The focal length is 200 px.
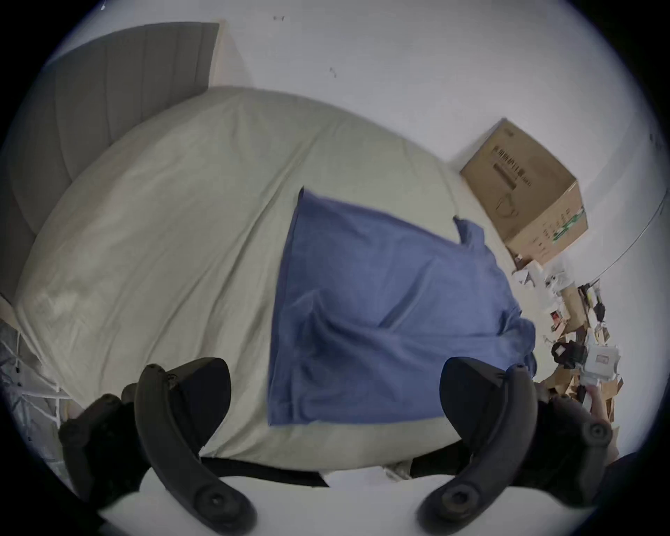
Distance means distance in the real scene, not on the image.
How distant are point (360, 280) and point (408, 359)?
0.13 m

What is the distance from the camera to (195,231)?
21.9cm

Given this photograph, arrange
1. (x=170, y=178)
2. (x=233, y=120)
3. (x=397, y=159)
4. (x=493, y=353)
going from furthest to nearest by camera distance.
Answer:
(x=397, y=159), (x=233, y=120), (x=493, y=353), (x=170, y=178)

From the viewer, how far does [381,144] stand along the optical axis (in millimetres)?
630

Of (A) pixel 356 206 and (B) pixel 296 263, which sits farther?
(A) pixel 356 206

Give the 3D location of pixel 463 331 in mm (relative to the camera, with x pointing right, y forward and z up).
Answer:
(236, 305, -115)

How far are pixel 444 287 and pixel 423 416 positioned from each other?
231 mm

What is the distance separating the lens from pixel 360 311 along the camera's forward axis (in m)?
0.25

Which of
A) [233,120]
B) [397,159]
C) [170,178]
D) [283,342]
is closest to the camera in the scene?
[283,342]

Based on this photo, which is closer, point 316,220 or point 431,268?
point 316,220

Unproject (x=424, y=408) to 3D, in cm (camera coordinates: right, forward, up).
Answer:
(12.1, 20.7, -18.8)

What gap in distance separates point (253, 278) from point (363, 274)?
0.15m

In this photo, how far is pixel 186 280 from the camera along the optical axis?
0.612 ft

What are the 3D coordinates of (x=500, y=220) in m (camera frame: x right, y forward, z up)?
(0.805, 0.732, 0.237)

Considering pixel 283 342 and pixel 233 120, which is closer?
pixel 283 342

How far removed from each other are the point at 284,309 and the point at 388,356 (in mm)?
141

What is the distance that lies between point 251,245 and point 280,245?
3.8cm

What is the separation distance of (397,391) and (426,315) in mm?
131

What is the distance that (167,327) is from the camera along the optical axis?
0.15 m

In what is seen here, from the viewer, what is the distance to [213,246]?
219 mm

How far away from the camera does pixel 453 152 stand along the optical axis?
0.92 metres

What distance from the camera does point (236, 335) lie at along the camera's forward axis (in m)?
0.18

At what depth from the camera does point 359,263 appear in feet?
0.94
